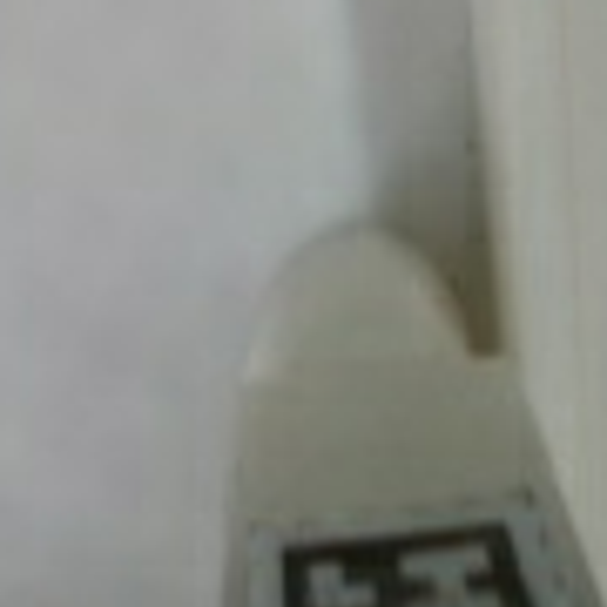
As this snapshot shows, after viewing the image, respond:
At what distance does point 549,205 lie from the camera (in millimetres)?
112

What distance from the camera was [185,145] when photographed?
0.137m

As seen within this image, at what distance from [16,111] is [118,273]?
17 mm

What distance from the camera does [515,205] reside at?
112 millimetres

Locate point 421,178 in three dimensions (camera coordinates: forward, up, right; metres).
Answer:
(0.137, 0.009, 0.015)

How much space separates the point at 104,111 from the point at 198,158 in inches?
0.48

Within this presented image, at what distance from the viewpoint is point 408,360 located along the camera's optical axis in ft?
0.382

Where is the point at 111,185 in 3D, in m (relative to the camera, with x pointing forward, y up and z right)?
(0.138, 0.008, -0.024)

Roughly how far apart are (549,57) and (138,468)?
6.5cm

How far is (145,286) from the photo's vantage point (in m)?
0.140

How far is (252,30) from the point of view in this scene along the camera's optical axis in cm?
13.5

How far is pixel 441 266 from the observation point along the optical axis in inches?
5.46

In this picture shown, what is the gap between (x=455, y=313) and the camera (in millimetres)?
134

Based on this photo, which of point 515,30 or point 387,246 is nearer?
point 515,30

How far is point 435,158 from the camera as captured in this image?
13.7 centimetres

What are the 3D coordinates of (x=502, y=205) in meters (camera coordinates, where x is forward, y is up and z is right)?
(0.116, 0.006, 0.022)

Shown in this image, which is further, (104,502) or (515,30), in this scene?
(104,502)

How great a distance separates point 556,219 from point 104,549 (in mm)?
68

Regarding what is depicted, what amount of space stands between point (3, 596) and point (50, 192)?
1.29 inches
